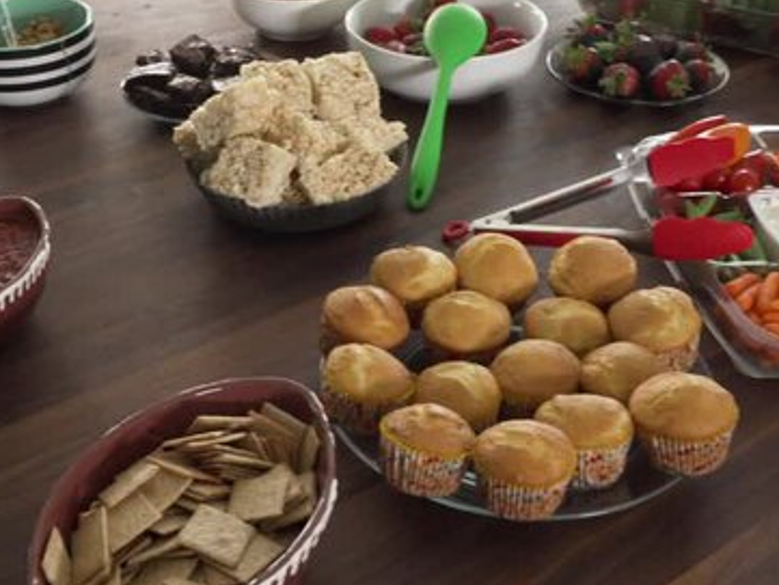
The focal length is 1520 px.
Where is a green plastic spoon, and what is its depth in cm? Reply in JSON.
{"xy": [447, 55], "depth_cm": 136.1}
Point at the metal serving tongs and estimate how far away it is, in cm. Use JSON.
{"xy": [661, 169], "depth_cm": 124.6}
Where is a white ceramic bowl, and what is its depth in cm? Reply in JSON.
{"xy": [424, 70], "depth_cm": 141.4}
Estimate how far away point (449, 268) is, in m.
1.10
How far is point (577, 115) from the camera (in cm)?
144.4
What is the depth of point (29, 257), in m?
1.14
